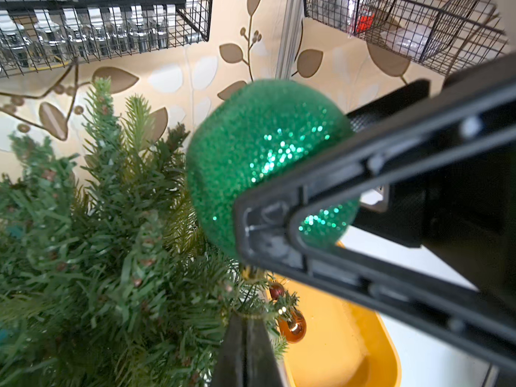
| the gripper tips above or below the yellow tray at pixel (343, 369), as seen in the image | above |
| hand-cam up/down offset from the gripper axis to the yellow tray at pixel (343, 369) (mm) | down by 330 |
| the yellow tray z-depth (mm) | 391 |
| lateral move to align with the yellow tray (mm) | right by 151 |
